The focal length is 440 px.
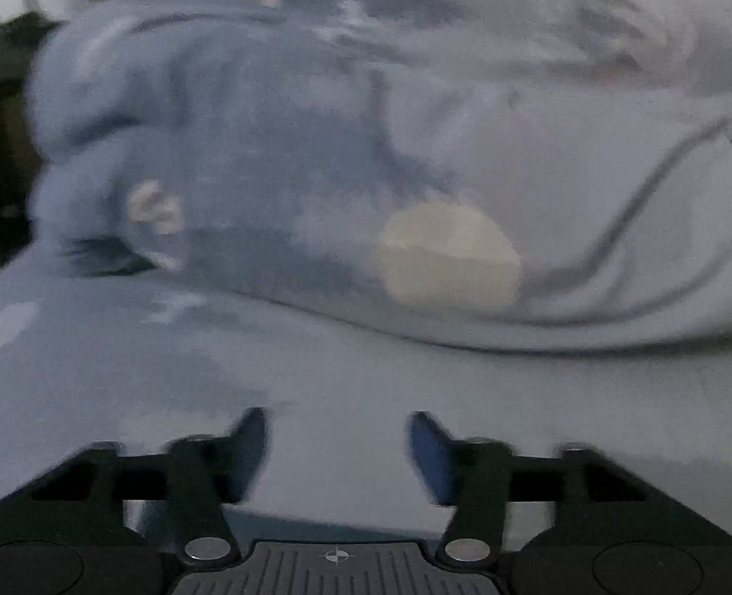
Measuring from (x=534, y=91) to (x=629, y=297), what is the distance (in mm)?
137

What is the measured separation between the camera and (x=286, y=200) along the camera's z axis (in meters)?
0.26

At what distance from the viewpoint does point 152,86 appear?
0.911ft

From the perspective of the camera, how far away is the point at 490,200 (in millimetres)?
224

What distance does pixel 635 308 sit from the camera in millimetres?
222

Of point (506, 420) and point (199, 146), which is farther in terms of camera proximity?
point (199, 146)

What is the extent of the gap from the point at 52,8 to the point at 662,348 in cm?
130.3

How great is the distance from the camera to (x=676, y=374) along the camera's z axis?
0.21 m

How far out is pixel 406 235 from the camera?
9.40 inches

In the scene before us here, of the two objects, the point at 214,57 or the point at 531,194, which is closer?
the point at 531,194

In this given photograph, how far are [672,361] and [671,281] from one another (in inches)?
2.04

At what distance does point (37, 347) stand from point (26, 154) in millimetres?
695

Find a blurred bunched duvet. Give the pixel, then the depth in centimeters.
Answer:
(344, 155), 24.2 centimeters

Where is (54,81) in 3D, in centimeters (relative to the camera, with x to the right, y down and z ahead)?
(-32.0, -23.2, 33.4)

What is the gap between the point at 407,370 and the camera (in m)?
0.24

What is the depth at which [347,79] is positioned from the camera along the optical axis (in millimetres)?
242

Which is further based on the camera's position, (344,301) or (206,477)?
(344,301)

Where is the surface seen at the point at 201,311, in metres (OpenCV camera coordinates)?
(-0.118, 0.010, 0.304)
